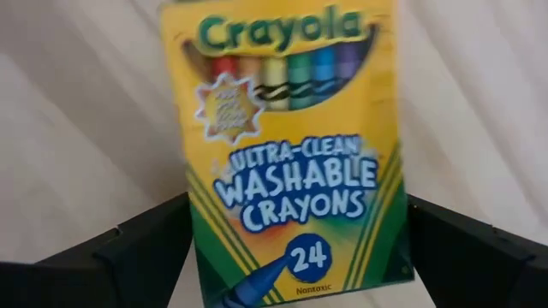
Euclidean distance, fingertips → the yellow-green crayon box at 291,146? Use inches.

1.4in

